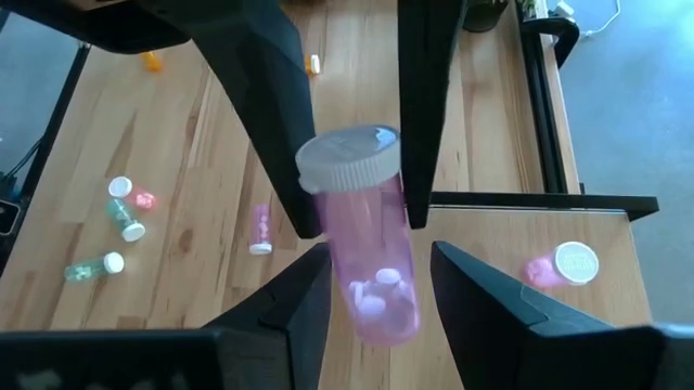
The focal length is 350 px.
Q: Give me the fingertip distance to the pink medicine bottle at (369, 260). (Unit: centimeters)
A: 1.1 centimeters
